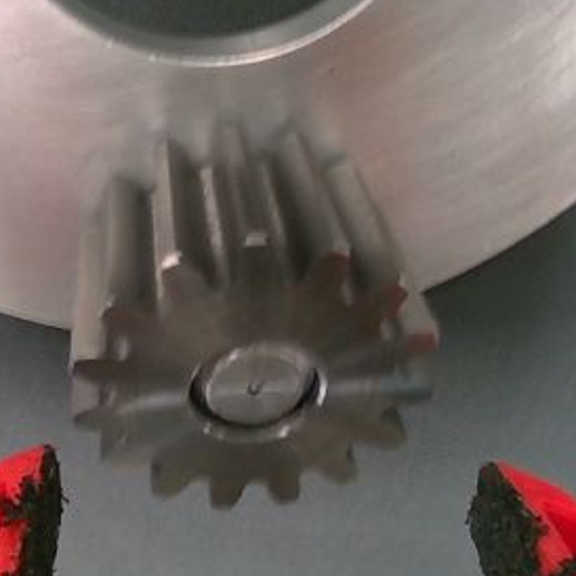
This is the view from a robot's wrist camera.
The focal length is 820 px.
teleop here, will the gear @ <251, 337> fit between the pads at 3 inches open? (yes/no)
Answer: yes
